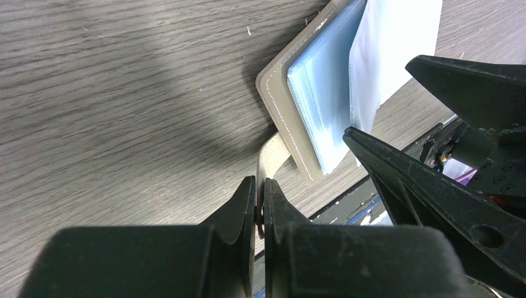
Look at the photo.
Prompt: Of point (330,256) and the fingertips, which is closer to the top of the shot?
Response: the fingertips

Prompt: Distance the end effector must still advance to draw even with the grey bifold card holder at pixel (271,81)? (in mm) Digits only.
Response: 23

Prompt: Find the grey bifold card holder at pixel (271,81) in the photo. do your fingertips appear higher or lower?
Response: lower

